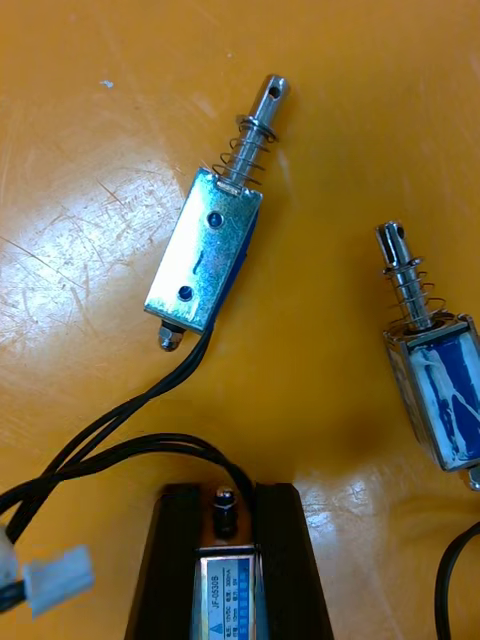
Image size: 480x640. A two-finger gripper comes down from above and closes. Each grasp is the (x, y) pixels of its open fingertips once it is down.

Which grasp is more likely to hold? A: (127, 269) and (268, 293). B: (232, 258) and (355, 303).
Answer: A

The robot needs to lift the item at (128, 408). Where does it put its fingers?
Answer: [[122, 235], [281, 300]]

